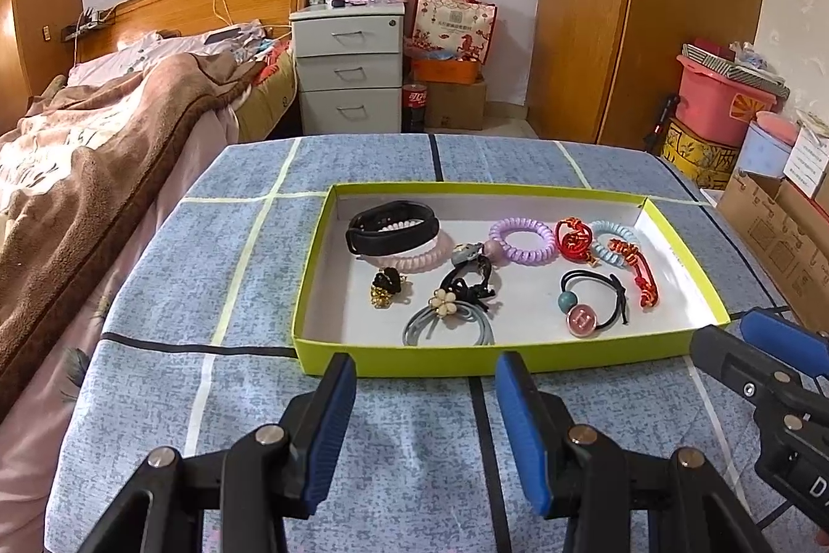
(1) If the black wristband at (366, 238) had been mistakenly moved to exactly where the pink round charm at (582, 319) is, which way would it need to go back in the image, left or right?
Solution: left
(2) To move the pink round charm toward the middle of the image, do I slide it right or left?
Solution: left
